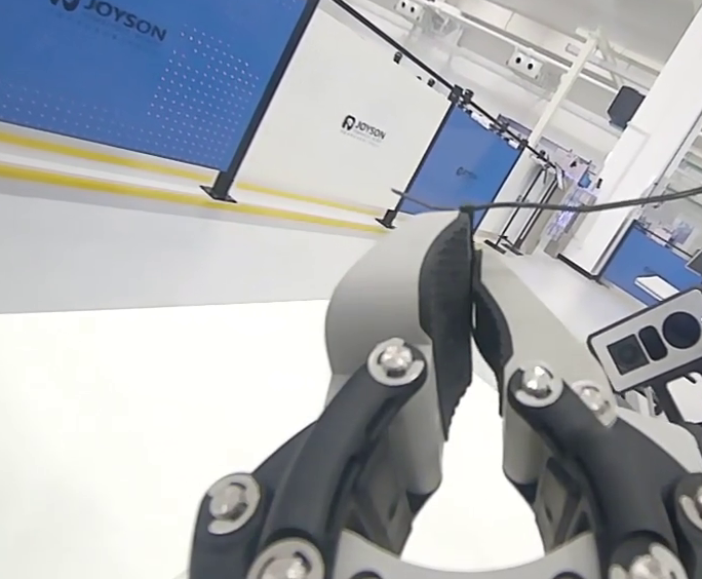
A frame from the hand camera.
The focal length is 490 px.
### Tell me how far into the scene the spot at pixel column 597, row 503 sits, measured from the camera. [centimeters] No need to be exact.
7 centimeters

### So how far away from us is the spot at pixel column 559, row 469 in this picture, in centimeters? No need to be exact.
8 centimeters

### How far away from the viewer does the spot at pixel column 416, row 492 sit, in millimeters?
98 millimeters

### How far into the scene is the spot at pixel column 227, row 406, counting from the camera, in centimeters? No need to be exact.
45 centimeters

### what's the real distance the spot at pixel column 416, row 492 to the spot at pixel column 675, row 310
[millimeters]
180 millimeters

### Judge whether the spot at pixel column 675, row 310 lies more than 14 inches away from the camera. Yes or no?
no

